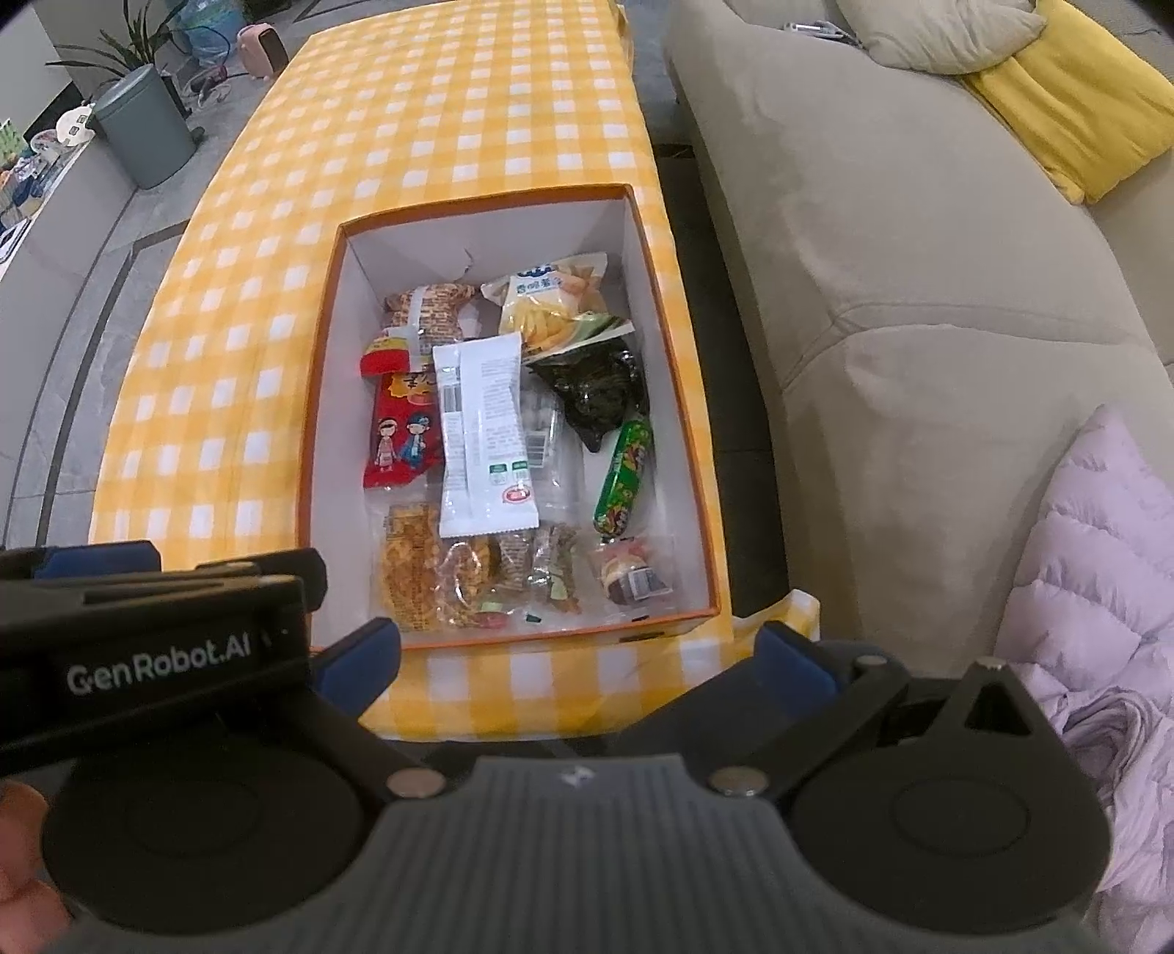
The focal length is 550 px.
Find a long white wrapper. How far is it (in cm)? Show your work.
Position in the image: (485, 434)
Edges: (442, 440), (523, 431)
Size in the image = √((523 - 442)² + (440 - 431)²) = 81 px
Real size ≈ 5.5 cm
Distance from the camera = focal length · real size / size in the image = 550 · 5.5 / 81 = 37.3 cm
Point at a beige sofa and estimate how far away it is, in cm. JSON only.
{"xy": [881, 235], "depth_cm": 50.2}
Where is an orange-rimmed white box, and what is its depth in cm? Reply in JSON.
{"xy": [312, 441], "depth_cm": 29.3}
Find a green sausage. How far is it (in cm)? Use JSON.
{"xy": [624, 478], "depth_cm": 36.8}
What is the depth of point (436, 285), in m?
0.40
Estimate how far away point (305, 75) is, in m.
0.64
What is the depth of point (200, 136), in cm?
124.1
